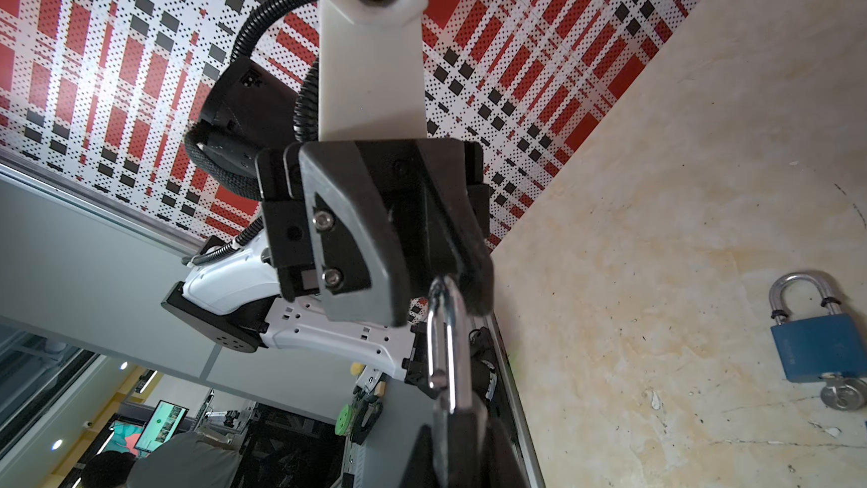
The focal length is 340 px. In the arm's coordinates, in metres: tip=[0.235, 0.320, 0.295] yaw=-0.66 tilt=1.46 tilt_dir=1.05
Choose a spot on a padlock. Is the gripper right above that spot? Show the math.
Padlock: pixel (455, 461)
Going straight down, the gripper lands: below the image
Gap right in the image ≈ 0.019 m
Gap up in the image ≈ -0.013 m (as if seen from straight overhead; perspective puts the point's pixel above the landing spot)
Image right, in the arm's axes = (cos(yaw), sin(yaw)) = (cos(-0.66), sin(-0.66)) = (0.790, -0.613)
Image up, in the arm's axes = (-sin(yaw), cos(yaw)) = (0.613, 0.790)
Move = gap right * image right + gap up * image up = 0.019 * (0.790, -0.613) + (-0.013) * (0.613, 0.790) = (0.007, -0.022) m
New position = tip + move = (0.235, 0.320) + (0.007, -0.022) = (0.242, 0.298) m
Length of the move = sqrt(0.007^2 + (-0.022)^2) = 0.023 m
Lined up (within 0.02 m)? 0.023 >= 0.02, so no
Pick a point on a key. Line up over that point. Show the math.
Key: pixel (846, 393)
Going straight down, the gripper lands: below the image
Gap right in the image ≈ 0.083 m
Gap up in the image ≈ 0.078 m
Image right, in the arm's axes = (cos(yaw), sin(yaw)) = (cos(-0.66), sin(-0.66)) = (0.790, -0.613)
Image up, in the arm's axes = (-sin(yaw), cos(yaw)) = (0.613, 0.790)
Move = gap right * image right + gap up * image up = 0.083 * (0.790, -0.613) + 0.078 * (0.613, 0.790) = (0.113, 0.011) m
New position = tip + move = (0.235, 0.320) + (0.113, 0.011) = (0.348, 0.331) m
Length of the move = sqrt(0.113^2 + 0.011^2) = 0.114 m
Already lined up (within 0.02 m)? 0.114 >= 0.02, so no
